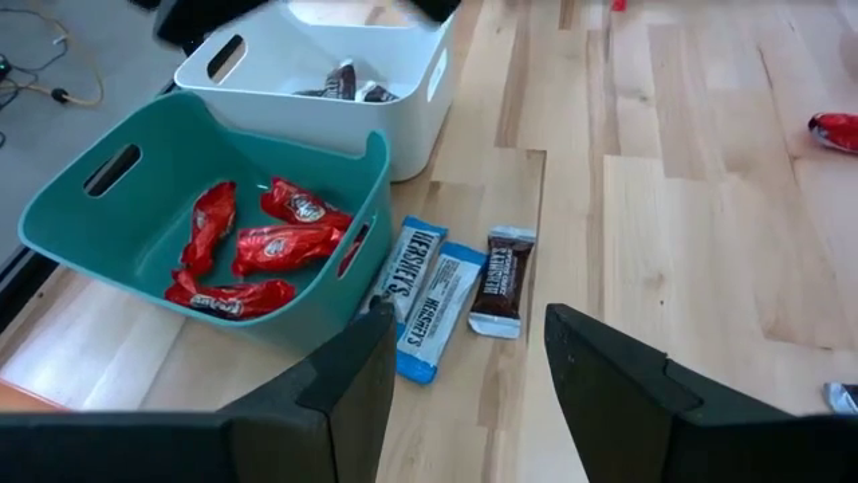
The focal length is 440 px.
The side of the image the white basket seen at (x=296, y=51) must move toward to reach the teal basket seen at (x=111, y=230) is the left.
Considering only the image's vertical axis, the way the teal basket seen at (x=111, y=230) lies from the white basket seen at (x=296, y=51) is down.
